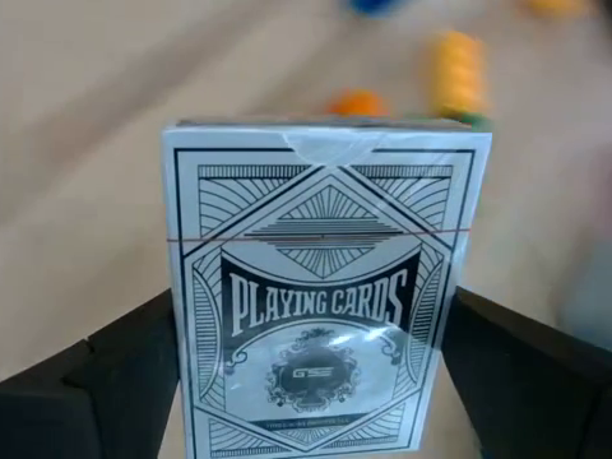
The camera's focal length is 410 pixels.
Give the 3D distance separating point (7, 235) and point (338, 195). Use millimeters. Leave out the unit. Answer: 173
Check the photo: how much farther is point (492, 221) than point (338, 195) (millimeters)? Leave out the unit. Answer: 280
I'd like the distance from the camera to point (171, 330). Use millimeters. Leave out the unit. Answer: 87
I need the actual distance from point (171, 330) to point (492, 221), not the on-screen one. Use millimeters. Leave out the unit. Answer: 335
